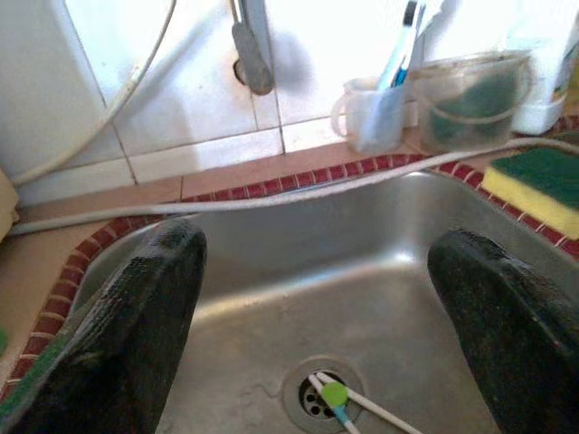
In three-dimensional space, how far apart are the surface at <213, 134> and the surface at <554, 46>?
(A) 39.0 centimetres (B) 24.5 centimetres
(A) 39.0 centimetres
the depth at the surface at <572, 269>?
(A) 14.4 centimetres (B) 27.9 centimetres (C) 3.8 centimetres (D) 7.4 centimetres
(B) 27.9 centimetres
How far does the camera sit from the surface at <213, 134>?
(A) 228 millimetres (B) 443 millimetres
(B) 443 millimetres
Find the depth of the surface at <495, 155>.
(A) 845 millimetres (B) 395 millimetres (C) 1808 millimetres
(B) 395 millimetres
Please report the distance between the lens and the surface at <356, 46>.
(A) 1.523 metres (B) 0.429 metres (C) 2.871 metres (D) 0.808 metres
(B) 0.429 metres
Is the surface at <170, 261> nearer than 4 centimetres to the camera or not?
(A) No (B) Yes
(A) No
